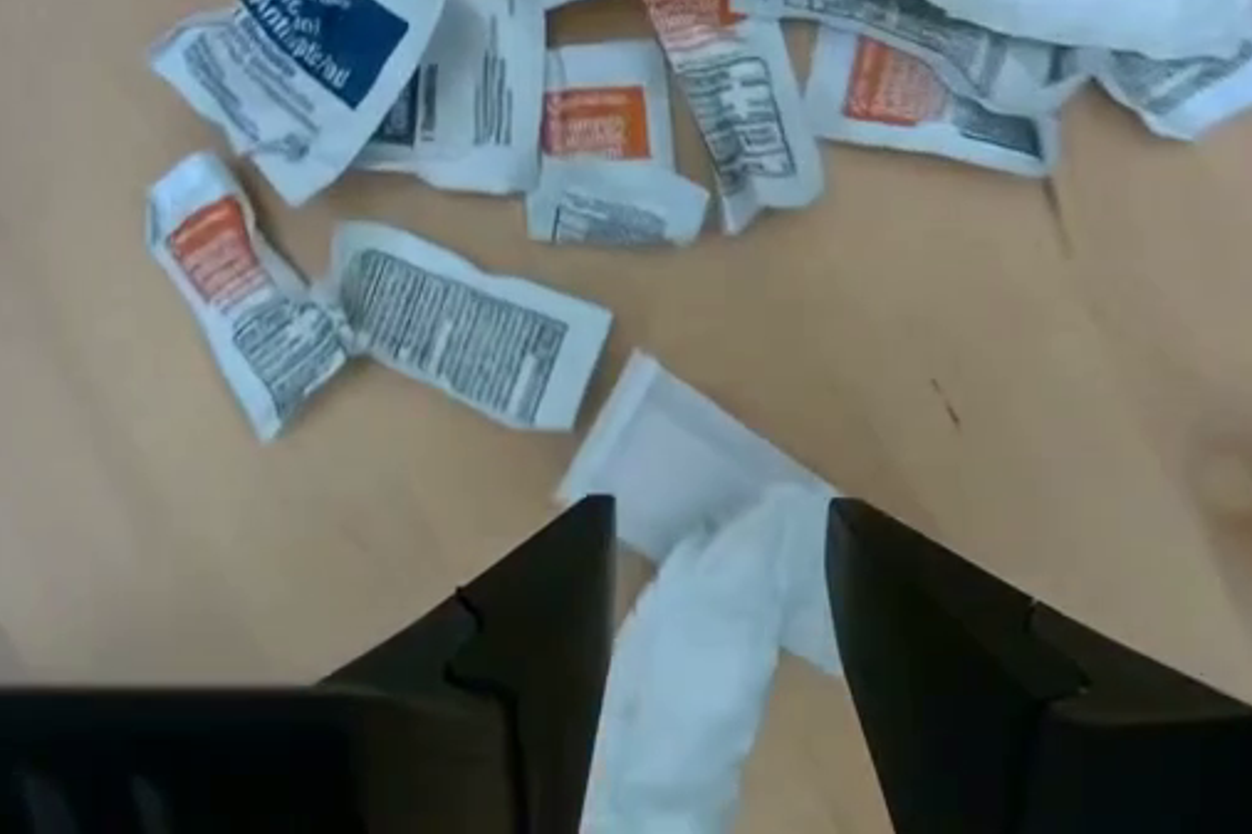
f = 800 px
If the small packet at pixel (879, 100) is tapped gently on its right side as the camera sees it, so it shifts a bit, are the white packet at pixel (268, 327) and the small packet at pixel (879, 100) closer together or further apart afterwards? Closer together
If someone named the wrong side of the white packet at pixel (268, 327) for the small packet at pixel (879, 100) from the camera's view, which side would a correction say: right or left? Right
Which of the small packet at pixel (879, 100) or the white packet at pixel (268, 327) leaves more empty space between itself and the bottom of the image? The small packet
